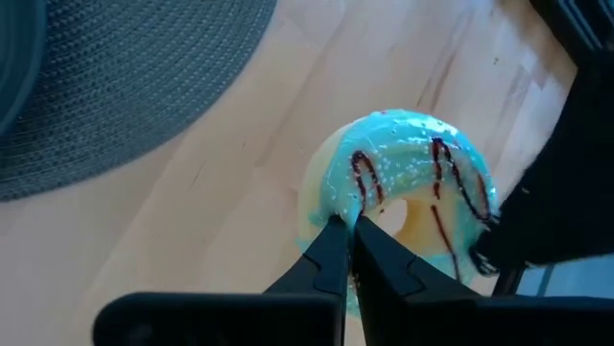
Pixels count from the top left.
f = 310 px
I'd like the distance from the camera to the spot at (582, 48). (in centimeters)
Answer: It's 38.7 centimeters away.
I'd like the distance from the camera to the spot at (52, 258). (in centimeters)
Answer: It's 16.4 centimeters away.
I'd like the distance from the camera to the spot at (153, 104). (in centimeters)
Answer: It's 18.2 centimeters away.
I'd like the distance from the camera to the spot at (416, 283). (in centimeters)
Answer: It's 6.1 centimeters away.
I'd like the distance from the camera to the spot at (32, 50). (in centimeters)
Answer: It's 13.8 centimeters away.
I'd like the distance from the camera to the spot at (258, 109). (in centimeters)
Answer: It's 21.2 centimeters away.
